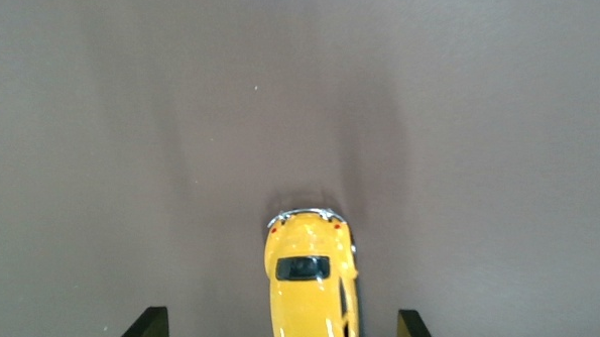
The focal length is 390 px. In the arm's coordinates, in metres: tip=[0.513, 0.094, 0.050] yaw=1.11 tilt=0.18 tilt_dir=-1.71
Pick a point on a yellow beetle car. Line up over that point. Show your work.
Yellow beetle car: at (311, 269)
Going straight down, the gripper lands at: (294, 300)
Gap right in the image: about 0.008 m
Gap up in the image: about 0.014 m
Image right, in the arm's axes = (cos(yaw), sin(yaw)) = (cos(1.11), sin(1.11)) = (0.445, 0.896)
Image up, in the arm's axes = (-sin(yaw), cos(yaw)) = (-0.896, 0.445)
Move = gap right * image right + gap up * image up = 0.008 * (0.445, 0.896) + 0.014 * (-0.896, 0.445) = (-0.009, 0.013) m
New position = tip + move = (0.513, 0.094) + (-0.009, 0.013) = (0.504, 0.107) m
Length of the move = sqrt((-0.009)^2 + 0.013^2) = 0.016 m
Lined up already (within 0.02 m)? 0.016 < 0.02, so yes
